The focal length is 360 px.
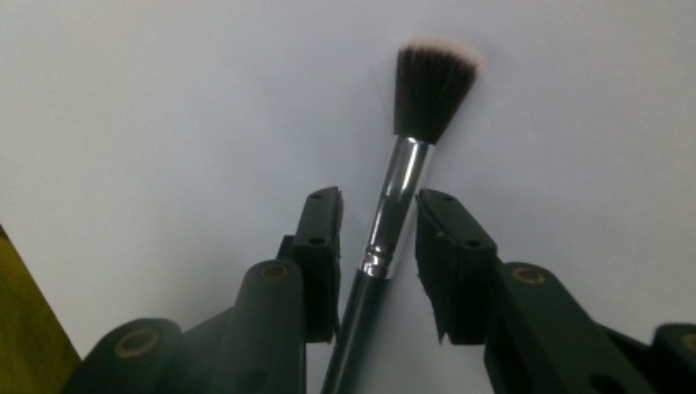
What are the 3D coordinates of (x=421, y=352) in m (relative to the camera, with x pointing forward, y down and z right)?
(0.125, 0.055, 0.026)

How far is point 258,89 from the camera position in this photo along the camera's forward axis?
0.135 meters

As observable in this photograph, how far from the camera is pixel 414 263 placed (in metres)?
0.123

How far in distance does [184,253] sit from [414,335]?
0.098m

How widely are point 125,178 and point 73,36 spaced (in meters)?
0.067

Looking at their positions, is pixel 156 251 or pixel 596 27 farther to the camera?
pixel 156 251

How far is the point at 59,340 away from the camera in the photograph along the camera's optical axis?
174 millimetres

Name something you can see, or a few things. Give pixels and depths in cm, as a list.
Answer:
- tabletop (164, 105): 14.6 cm
- makeup brush (411, 161): 10.3 cm

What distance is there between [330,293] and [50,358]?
7.29 inches

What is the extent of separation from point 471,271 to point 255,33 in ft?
0.379

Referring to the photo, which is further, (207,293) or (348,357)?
(207,293)

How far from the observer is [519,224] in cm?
11.4

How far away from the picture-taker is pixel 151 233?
152mm

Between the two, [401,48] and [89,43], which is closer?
[401,48]

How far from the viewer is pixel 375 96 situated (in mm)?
124

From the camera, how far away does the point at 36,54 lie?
0.162 m

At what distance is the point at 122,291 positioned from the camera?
158 mm

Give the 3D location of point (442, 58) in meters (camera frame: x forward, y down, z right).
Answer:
(0.107, -0.042, 0.028)
